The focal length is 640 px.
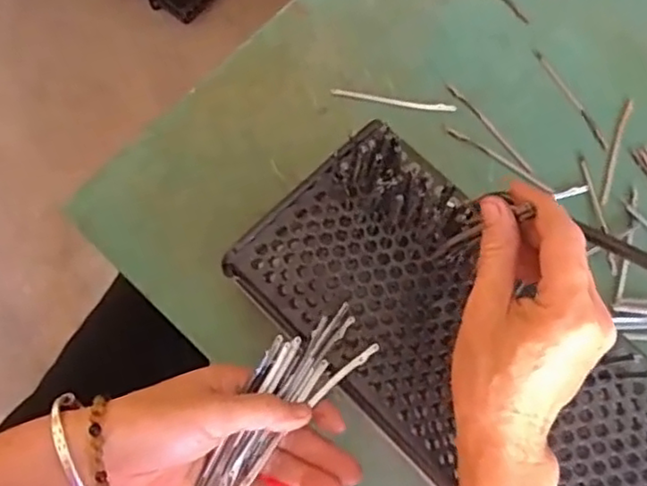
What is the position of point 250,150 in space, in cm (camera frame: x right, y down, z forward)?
(-6.0, -7.6, 53.1)

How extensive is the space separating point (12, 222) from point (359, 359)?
97.6 cm

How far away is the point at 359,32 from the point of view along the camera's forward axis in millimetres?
560

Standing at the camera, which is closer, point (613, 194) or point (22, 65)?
point (613, 194)

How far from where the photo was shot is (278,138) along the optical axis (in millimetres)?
535

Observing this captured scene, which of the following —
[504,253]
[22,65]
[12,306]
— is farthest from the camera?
[22,65]

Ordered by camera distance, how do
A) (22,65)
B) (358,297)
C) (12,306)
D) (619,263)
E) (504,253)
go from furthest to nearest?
(22,65), (12,306), (619,263), (358,297), (504,253)

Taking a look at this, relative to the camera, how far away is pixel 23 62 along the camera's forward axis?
50.32 inches

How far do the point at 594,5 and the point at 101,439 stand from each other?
53.5 centimetres

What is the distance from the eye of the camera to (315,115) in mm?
542

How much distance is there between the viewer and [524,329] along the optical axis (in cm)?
29.6

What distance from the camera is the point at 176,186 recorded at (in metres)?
0.52

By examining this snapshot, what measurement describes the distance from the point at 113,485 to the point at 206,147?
28.3 cm

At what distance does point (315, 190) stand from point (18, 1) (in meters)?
1.24

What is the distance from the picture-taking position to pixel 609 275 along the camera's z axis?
1.628 ft

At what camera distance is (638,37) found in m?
0.57

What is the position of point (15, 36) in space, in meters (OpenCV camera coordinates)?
(-0.630, -0.423, 1.316)

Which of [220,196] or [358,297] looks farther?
[220,196]

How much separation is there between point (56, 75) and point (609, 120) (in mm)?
1074

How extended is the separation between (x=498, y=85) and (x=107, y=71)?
37.07 inches

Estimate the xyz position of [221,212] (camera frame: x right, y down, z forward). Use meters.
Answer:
(-0.081, -0.025, 0.512)

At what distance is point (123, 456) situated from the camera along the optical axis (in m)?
0.33
